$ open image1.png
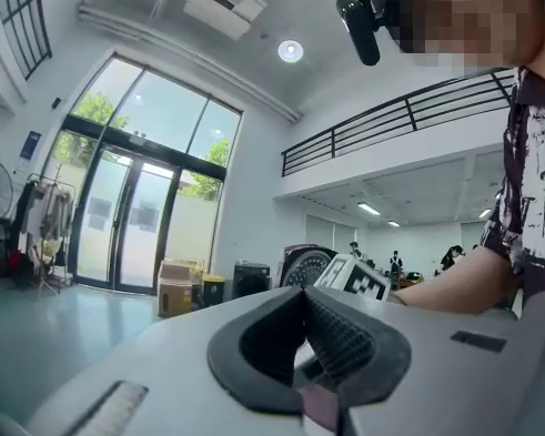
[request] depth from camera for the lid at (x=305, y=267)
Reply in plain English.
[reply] 50 cm or so.
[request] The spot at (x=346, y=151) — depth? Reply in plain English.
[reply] Maybe 286 cm.
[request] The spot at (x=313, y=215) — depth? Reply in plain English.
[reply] Approximately 506 cm.
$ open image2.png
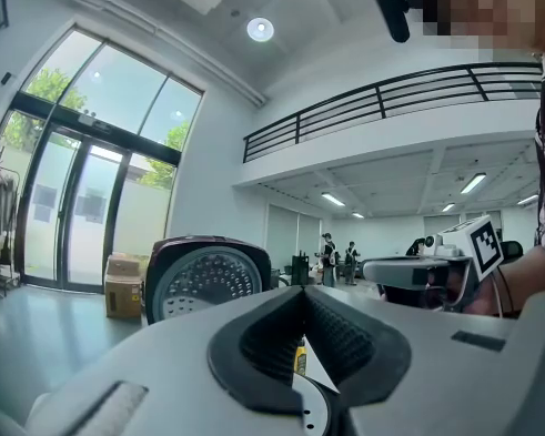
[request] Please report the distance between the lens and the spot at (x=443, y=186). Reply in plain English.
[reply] That's 274 cm.
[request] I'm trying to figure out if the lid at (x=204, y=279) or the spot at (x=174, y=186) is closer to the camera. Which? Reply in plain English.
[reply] The lid at (x=204, y=279) is nearer.
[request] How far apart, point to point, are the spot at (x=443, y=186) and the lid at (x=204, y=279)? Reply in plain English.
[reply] Somewhere around 490 cm.
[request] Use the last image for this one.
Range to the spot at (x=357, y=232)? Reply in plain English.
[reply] Roughly 626 cm.
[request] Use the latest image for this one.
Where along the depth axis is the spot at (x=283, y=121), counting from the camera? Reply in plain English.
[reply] Its depth is about 321 cm.
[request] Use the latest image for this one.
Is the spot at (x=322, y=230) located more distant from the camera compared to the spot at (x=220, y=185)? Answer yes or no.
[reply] yes
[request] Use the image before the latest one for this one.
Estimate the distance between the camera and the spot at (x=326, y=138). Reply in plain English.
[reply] It's 322 cm away.
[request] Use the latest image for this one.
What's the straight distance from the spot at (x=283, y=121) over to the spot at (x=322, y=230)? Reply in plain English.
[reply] My estimate is 450 cm.
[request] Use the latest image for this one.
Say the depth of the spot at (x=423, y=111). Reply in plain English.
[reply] About 133 cm.
